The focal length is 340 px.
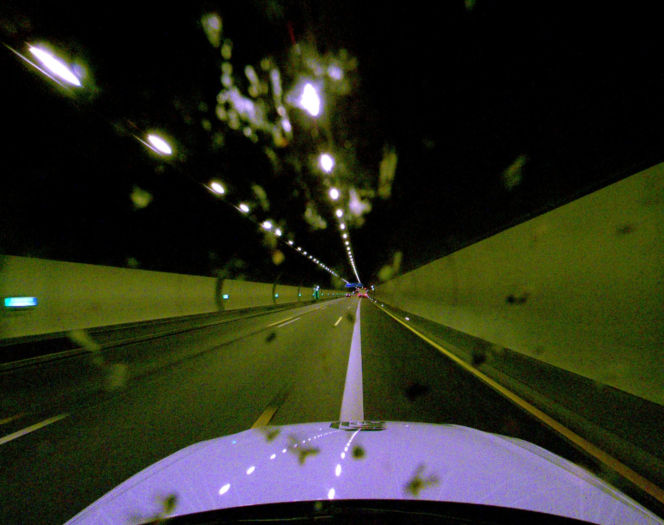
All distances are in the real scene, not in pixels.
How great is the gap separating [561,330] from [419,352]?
3.24 meters

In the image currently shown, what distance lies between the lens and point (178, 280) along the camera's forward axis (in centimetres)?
2478

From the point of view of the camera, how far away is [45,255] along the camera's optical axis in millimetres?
14574

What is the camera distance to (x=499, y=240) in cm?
908

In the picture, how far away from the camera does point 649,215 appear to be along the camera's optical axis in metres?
4.39

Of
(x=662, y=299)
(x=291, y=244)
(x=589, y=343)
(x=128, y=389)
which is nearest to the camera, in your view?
(x=662, y=299)

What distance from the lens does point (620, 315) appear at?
15.8 ft

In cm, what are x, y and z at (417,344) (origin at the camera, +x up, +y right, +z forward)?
(-240, 255, 984)

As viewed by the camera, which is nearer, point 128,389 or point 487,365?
point 128,389

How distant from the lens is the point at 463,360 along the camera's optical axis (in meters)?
7.33

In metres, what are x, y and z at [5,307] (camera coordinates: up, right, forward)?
(-1.68, -11.81, 13.12)

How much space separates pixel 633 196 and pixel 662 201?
0.46m

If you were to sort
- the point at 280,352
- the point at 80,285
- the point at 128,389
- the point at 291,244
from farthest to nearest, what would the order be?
the point at 291,244 → the point at 80,285 → the point at 280,352 → the point at 128,389

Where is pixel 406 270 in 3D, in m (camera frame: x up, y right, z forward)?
(-0.64, 5.89, 26.37)

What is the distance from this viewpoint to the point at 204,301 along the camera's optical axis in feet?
95.1

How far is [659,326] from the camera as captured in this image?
13.6 feet

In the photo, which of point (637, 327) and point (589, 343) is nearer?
point (637, 327)

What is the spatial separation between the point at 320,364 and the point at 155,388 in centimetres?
311

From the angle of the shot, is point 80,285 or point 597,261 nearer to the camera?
point 597,261

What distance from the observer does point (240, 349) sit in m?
9.70

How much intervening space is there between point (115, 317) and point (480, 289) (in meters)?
17.9

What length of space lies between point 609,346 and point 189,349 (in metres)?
10.0

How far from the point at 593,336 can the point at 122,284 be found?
2094 cm
